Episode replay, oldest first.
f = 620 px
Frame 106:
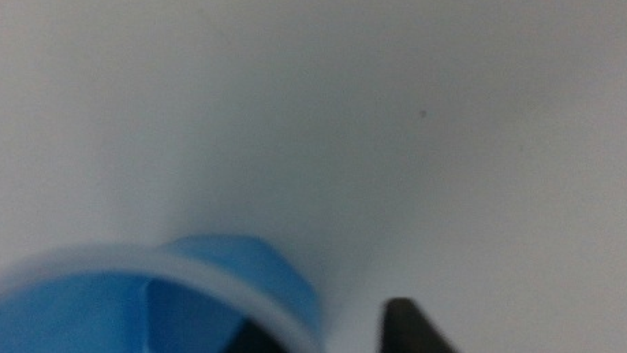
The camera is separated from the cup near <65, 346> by 0.15 m.
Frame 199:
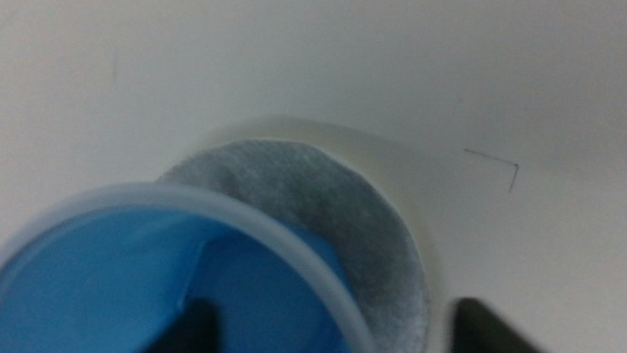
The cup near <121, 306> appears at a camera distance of 0.16 m.
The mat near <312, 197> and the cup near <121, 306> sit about 0.06 m from each other.
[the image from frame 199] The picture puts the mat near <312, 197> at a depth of 0.16 m.
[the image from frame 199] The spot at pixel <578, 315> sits 0.16 m from the camera.
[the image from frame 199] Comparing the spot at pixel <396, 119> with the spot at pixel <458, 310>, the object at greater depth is the spot at pixel <396, 119>.
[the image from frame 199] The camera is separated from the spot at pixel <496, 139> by 0.16 m.
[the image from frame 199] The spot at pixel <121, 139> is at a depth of 0.17 m.
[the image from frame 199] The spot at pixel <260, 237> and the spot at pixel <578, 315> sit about 0.08 m from each other.
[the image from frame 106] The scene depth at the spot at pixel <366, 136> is 0.16 m.
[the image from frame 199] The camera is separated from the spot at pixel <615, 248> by 0.16 m.
